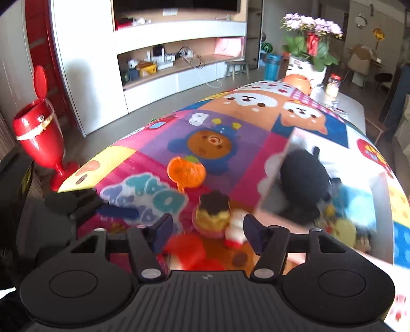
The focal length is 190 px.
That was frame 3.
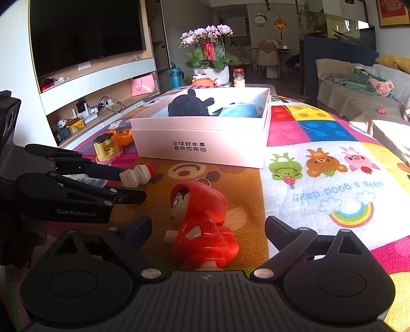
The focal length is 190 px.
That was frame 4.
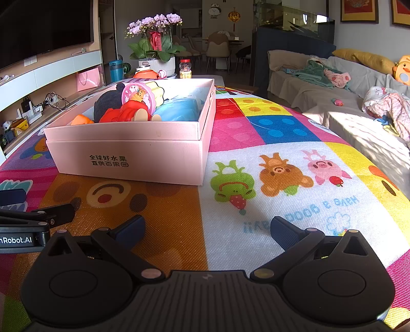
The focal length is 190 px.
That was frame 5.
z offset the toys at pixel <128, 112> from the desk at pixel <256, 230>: 1.0 inches.
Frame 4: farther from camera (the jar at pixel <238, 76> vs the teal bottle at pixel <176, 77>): The jar.
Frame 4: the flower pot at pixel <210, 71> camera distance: 45.1 inches.
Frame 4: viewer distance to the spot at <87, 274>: 1.9 inches.
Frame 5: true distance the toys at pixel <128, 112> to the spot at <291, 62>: 75.6 inches.
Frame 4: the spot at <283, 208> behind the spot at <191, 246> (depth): 3.0 inches.
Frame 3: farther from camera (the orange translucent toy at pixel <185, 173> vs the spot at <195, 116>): The spot at <195, 116>.
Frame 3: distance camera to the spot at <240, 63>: 82.1 inches.
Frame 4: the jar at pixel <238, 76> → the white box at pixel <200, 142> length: 46.2 inches.
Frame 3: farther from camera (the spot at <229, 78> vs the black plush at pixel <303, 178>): The spot at <229, 78>.
